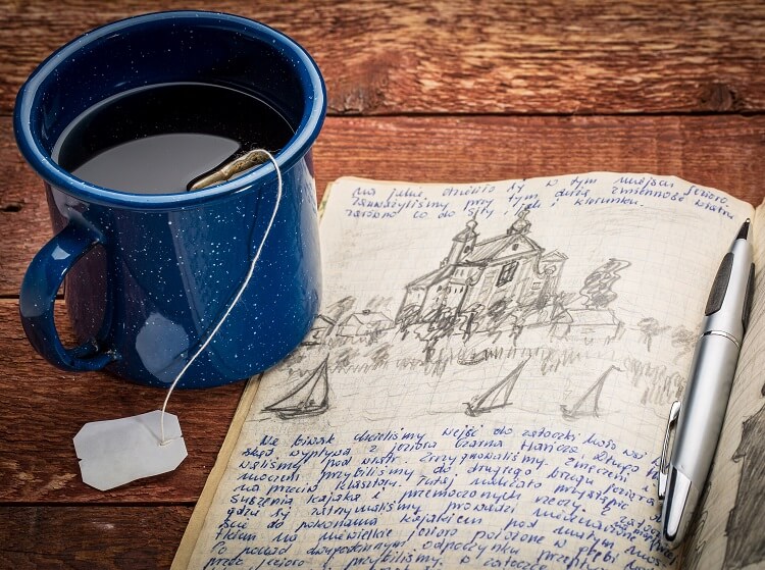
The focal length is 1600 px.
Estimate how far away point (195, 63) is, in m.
0.535
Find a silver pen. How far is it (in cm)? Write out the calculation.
Location: (705, 387)
Endpoints: (668, 540), (748, 219)
Apparent size = √((748 − 668)² + (540 − 219)²) = 331 px
Real size ≈ 10.2 cm
Depth = focal length × real size ÷ apparent size = 1600 × 10.2 ÷ 331 = 49.3 cm
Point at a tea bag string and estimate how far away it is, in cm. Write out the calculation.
Location: (235, 298)
Endpoints: (159, 443), (275, 159)
Apparent size = √((275 − 159)² + (443 − 159)²) = 307 px
Real size ≈ 9.6 cm
Depth = focal length × real size ÷ apparent size = 1600 × 9.6 ÷ 307 = 50.0 cm
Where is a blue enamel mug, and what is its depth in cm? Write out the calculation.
Location: (176, 235)
Endpoints: (167, 384), (183, 11)
Apparent size = √((183 − 167)² + (384 − 11)²) = 373 px
Real size ≈ 11.7 cm
Depth = focal length × real size ÷ apparent size = 1600 × 11.7 ÷ 373 = 50.2 cm
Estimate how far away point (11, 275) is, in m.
0.574
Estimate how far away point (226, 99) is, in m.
0.537
